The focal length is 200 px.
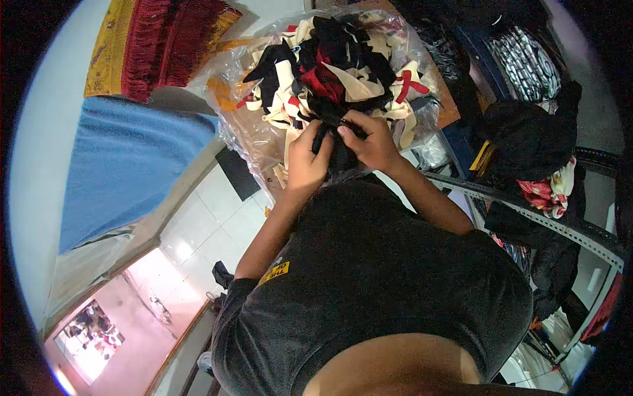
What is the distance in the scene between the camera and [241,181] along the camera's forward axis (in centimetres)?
146.0

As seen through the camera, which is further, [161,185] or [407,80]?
[161,185]

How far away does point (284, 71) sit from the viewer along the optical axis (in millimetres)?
481

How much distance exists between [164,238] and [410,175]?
232.7 cm

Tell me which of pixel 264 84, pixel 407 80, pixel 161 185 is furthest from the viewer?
pixel 161 185

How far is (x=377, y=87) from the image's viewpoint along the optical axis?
0.491 metres

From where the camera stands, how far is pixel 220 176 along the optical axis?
1456 mm

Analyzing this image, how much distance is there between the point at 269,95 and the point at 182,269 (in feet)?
7.169

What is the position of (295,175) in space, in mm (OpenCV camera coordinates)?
(-43, -45, 340)

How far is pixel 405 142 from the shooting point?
60.4 cm

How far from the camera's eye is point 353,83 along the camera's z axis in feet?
1.492

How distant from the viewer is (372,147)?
31.6cm

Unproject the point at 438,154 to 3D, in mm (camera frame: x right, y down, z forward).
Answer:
(782, -314, 1167)

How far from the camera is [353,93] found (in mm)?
472

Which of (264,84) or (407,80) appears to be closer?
(407,80)

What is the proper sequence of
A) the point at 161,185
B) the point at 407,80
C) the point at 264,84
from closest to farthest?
the point at 407,80, the point at 264,84, the point at 161,185

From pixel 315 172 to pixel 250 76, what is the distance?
45.1 cm

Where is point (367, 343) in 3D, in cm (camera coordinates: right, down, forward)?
(4.0, 12.2, 14.1)

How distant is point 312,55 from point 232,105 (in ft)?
1.104

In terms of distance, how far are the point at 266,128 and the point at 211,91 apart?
0.236 m

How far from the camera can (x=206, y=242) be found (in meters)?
1.663

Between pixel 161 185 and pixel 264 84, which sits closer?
pixel 264 84

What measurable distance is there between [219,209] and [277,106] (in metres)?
1.220
